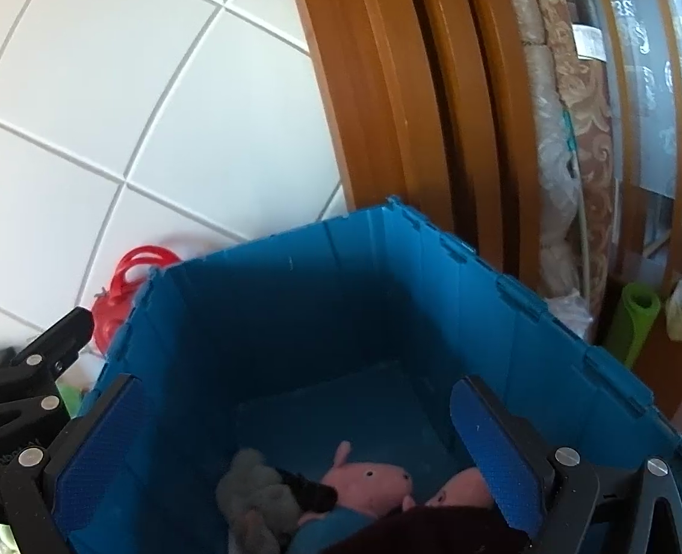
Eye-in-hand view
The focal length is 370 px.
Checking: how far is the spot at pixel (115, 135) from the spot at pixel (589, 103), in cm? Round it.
The distance is about 113 cm.
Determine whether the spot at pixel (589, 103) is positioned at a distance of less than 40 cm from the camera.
No
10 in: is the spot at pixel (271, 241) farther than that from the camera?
Yes
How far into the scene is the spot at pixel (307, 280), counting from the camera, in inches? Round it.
The camera is 23 in from the spot at pixel (307, 280).
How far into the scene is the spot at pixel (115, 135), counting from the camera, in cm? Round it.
60 cm from the camera.
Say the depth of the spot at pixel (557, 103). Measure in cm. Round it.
Approximately 76 cm.
